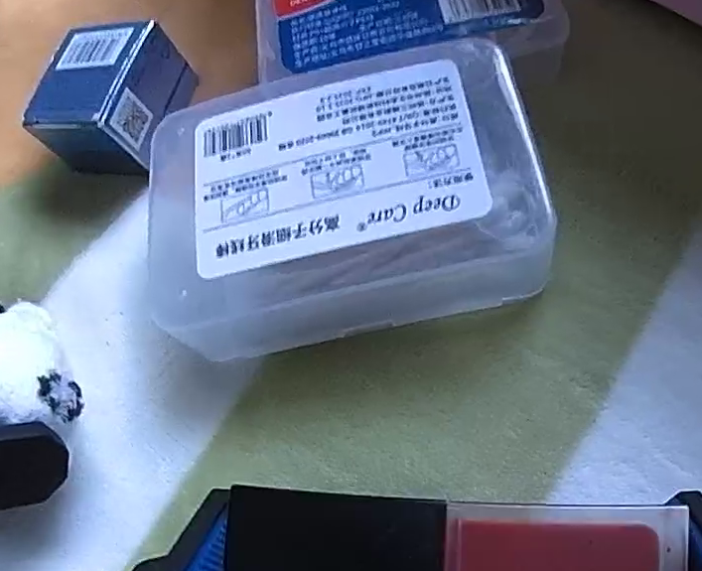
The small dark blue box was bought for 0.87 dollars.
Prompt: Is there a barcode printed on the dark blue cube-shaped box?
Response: Yes, there is a barcode on the dark blue box.

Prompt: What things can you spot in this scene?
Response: I can see two translucent cases with labels, a small dark blue box, part of a fuzzy white and black object, a black and red item at the bottom edge, and a green and white cloth.

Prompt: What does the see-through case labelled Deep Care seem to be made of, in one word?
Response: Plastic

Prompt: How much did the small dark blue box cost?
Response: The small dark blue box cost 0.87 dollars.

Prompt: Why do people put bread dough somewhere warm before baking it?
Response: Warmth helps the yeast work faster so the dough rises.

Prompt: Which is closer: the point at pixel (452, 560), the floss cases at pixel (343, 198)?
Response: point at pixel (452, 560)

